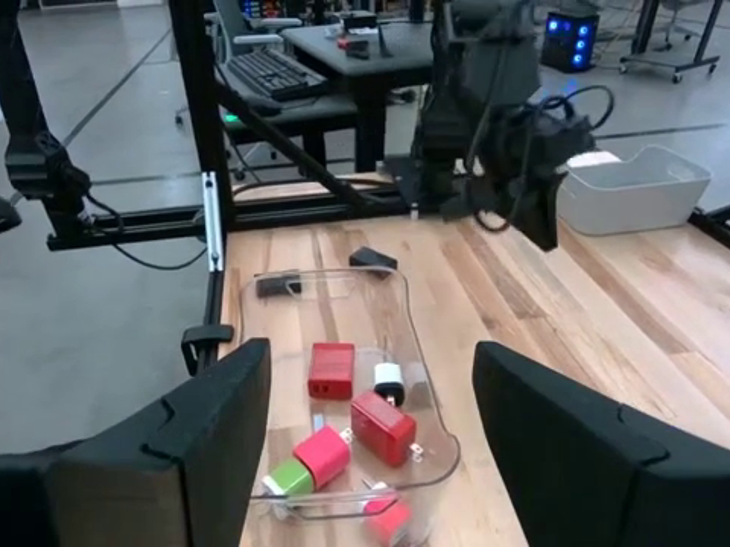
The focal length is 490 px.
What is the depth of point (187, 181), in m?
3.083
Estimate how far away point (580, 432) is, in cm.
6.8
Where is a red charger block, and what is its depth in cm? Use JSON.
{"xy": [382, 426], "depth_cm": 43.1}
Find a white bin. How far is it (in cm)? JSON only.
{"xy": [636, 195], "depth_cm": 71.3}
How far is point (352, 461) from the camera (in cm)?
45.3
